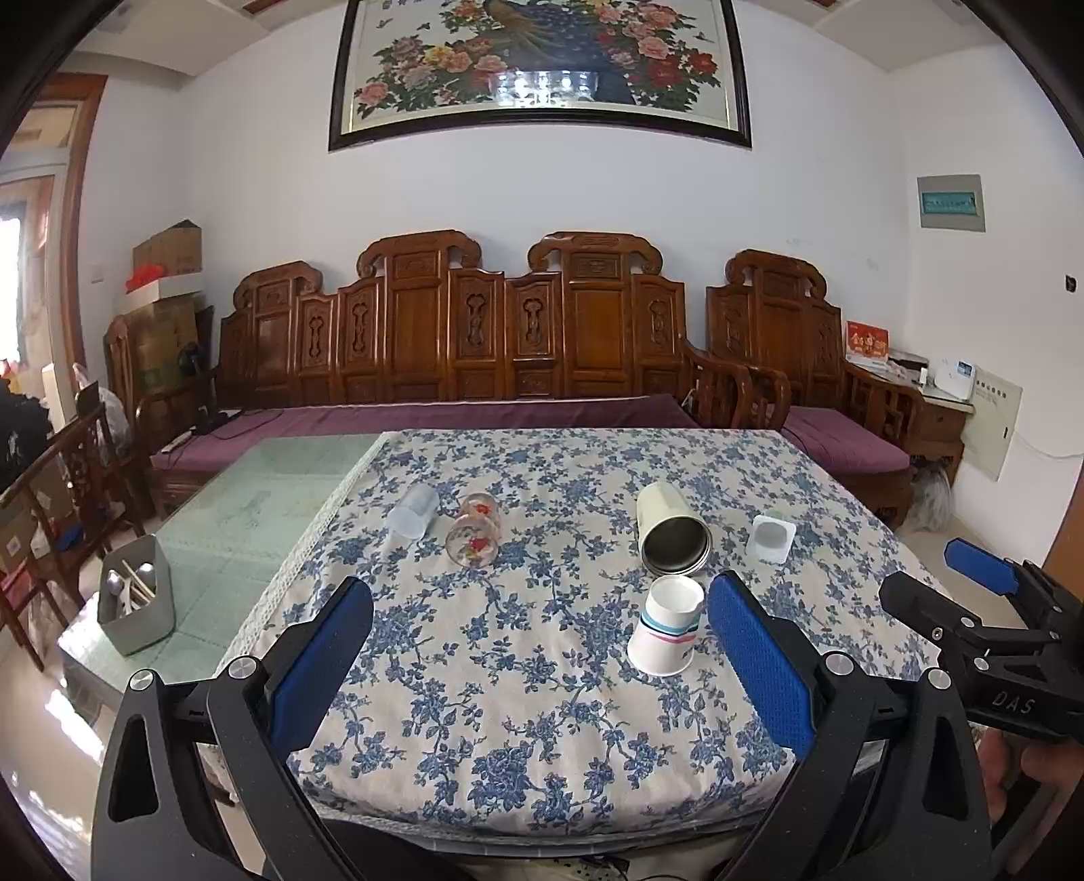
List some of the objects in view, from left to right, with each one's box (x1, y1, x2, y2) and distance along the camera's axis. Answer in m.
- wooden sofa: [136, 230, 787, 510], 1.535 m
- clear plastic cup: [387, 483, 439, 541], 0.563 m
- white paper cup: [627, 575, 704, 676], 0.347 m
- white paper cup: [636, 481, 712, 575], 0.521 m
- wooden chair: [679, 342, 790, 430], 1.188 m
- wooden sofa: [706, 250, 921, 528], 1.474 m

